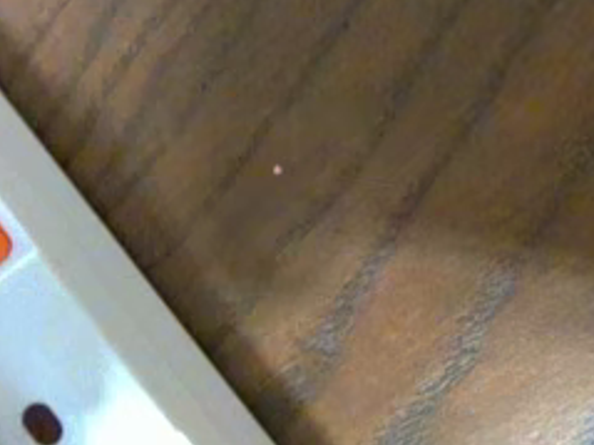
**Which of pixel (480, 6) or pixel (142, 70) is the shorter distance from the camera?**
pixel (480, 6)

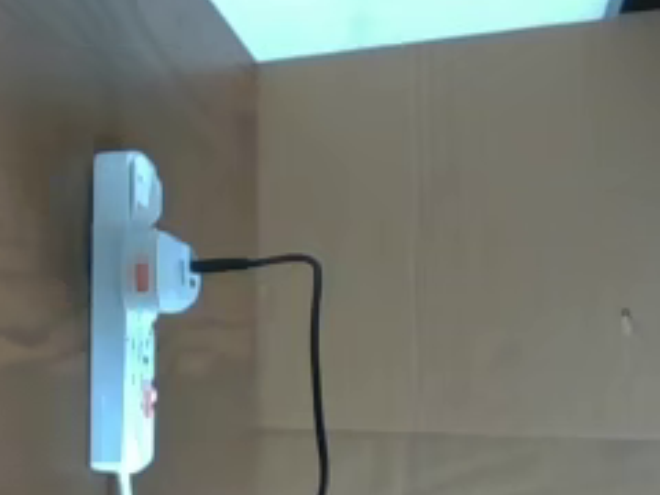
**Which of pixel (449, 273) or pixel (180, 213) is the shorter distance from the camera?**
pixel (180, 213)

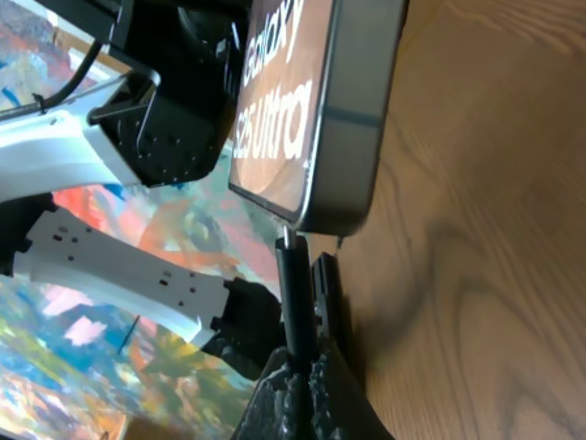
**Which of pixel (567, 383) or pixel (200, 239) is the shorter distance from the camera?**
pixel (567, 383)

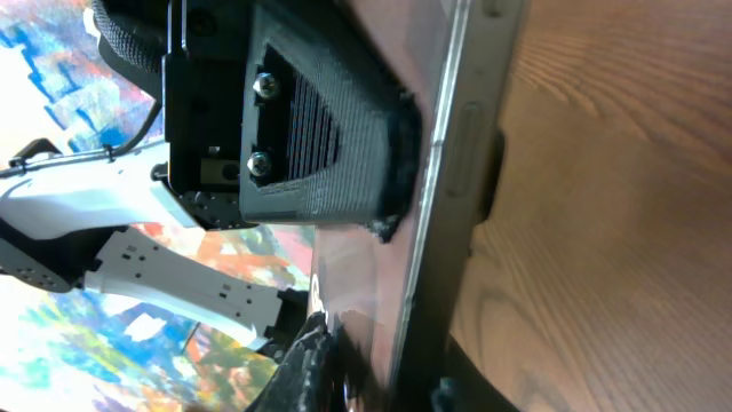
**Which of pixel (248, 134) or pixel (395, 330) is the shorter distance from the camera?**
pixel (395, 330)

